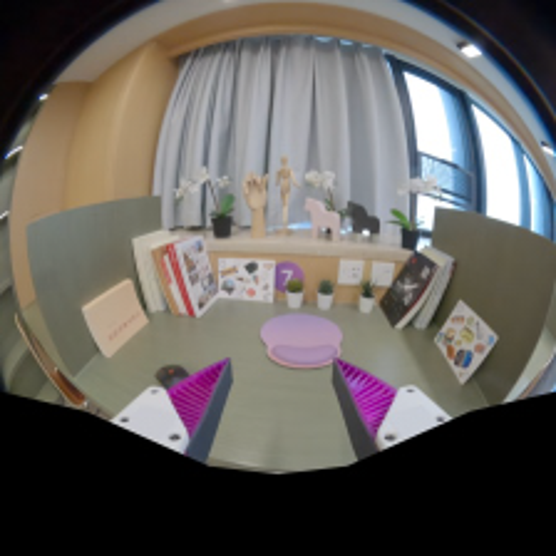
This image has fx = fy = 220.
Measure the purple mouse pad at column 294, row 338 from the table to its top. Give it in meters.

0.023

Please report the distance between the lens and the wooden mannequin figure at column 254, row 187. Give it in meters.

0.733

